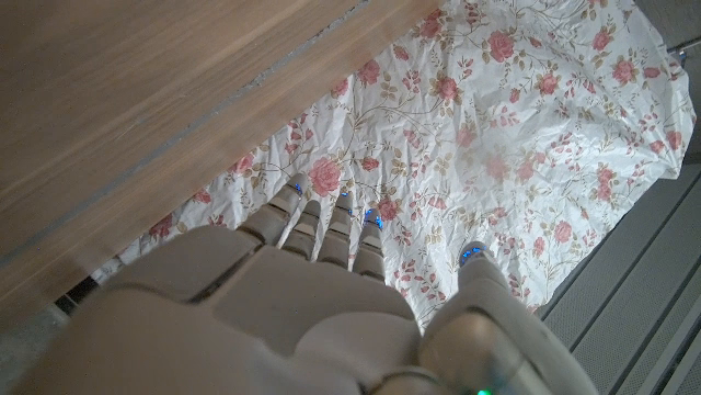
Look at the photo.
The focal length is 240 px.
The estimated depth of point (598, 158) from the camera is 0.745m.
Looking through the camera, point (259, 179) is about 0.557m away.
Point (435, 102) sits 0.633m from the camera.
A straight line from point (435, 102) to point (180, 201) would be 0.619m long.
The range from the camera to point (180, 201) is 0.482m.
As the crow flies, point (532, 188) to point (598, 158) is 0.251m.
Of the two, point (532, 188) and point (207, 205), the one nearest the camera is point (207, 205).
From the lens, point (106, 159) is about 0.234m away.
